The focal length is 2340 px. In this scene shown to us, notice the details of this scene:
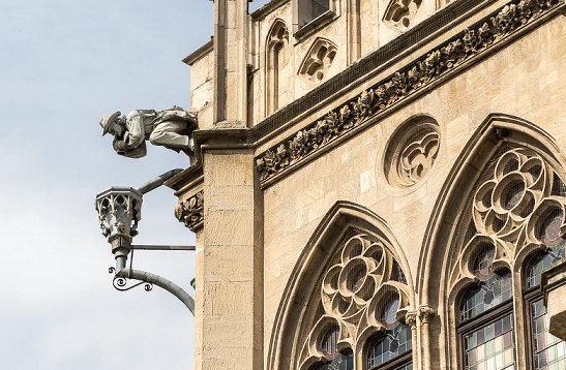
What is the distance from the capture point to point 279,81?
2771cm

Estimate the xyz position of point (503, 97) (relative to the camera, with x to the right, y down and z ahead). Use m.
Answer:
(2.32, -0.92, 24.64)

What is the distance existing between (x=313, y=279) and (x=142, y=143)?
3.60 metres

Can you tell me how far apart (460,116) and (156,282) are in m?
5.81

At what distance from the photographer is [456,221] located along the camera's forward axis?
81.4ft

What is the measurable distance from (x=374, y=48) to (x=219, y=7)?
9.17 ft

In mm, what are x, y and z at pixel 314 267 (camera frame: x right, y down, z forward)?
(348, 923, 26214)

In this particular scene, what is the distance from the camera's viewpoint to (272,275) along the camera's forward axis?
2649 centimetres

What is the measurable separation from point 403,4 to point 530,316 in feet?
14.7

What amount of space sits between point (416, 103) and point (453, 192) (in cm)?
134

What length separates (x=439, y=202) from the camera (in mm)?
24908

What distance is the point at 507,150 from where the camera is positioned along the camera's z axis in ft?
80.9

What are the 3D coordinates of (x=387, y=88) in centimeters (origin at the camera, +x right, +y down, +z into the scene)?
(116, -108, 2597)

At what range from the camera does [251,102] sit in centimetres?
2779

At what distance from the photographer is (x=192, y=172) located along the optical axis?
91.6 feet

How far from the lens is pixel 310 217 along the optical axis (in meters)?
26.3

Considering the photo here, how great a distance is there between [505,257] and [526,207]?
0.57 m

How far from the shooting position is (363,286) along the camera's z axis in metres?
25.7
